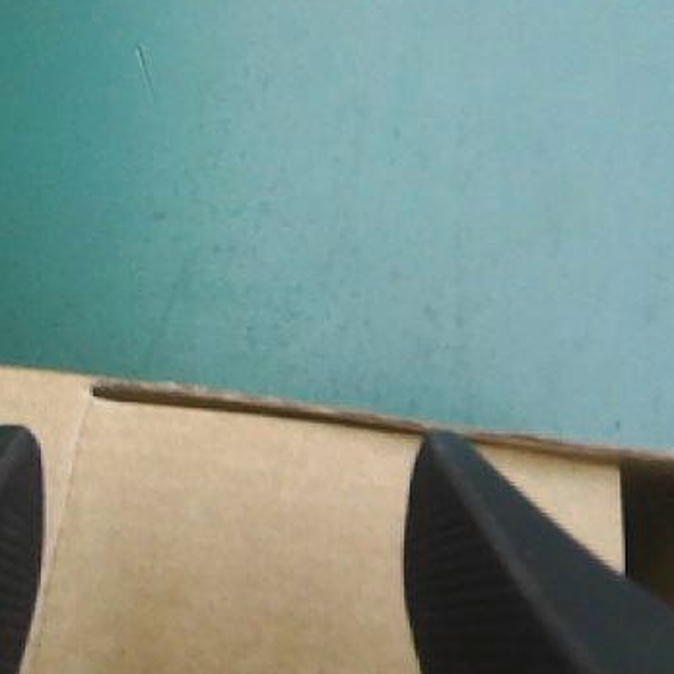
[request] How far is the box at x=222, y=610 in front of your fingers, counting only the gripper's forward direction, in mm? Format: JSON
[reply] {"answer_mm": 29}
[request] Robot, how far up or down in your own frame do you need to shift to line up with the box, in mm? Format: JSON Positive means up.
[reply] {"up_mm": -44}
